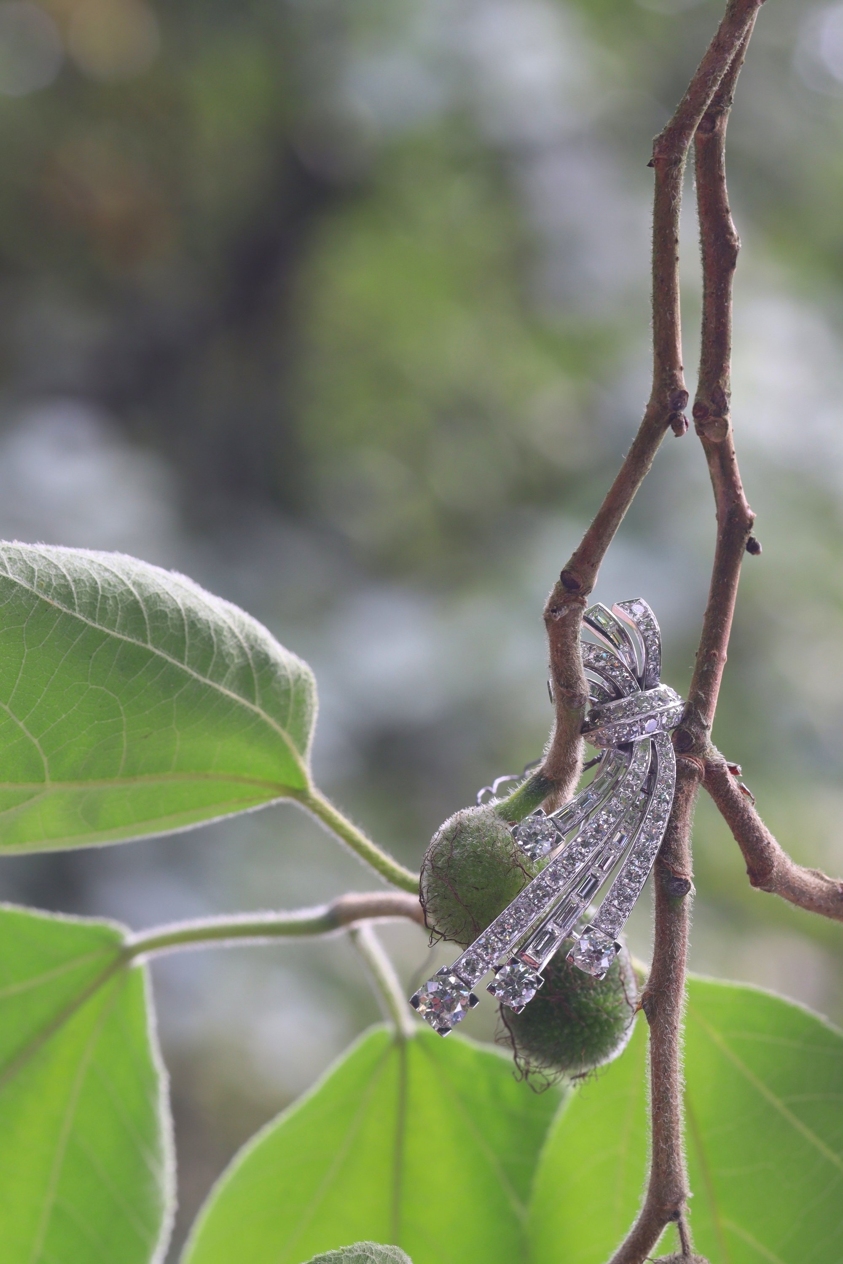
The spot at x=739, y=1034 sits 21.4 cm from the camera.
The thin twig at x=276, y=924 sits 21.1 cm from the camera.
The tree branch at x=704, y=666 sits 16.8 cm from the camera.
